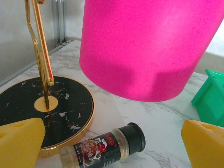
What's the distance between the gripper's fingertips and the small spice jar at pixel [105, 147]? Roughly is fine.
3 inches
